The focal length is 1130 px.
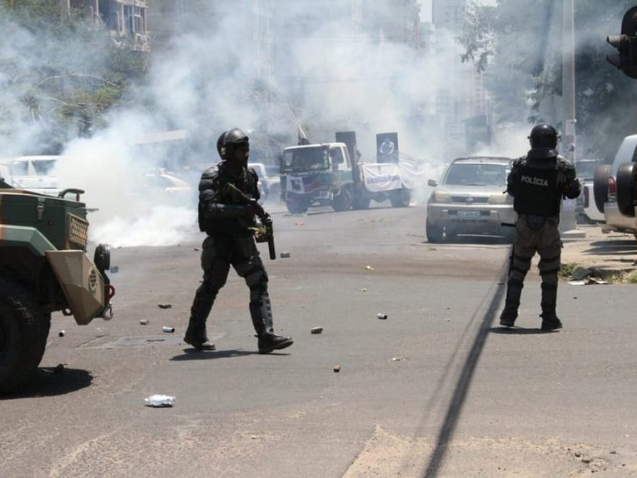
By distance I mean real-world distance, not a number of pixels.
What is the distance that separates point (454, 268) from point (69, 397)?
31.1 feet

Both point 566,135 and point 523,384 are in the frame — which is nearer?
point 523,384

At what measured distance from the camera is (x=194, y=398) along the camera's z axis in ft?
23.0

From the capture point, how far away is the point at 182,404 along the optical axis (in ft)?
22.5

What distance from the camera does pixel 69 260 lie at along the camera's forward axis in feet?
23.9

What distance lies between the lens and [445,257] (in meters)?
17.8

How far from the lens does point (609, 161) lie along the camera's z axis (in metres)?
34.6

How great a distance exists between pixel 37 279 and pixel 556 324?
437cm

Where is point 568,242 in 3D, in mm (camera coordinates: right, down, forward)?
(4578, 69, 20690)

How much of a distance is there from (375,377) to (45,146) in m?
21.4

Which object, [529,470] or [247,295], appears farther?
[247,295]

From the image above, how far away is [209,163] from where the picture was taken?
1568 inches

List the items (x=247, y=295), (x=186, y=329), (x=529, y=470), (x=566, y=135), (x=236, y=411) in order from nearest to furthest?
(x=529, y=470), (x=236, y=411), (x=186, y=329), (x=247, y=295), (x=566, y=135)

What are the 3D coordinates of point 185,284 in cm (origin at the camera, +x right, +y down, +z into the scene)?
(-169, 58, 1440)

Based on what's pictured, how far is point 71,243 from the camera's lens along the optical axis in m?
7.56

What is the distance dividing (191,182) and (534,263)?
828 inches

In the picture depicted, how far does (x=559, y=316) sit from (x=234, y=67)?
30.7 meters

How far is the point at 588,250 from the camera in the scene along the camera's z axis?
1818 centimetres

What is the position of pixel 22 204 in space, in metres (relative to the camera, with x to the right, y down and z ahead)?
(-1.90, -0.22, 7.30)

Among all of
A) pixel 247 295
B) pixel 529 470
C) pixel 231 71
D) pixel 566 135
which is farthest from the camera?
pixel 231 71

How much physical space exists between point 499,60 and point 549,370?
42.3 m

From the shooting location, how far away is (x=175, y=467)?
213 inches

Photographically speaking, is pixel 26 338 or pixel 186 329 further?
pixel 186 329
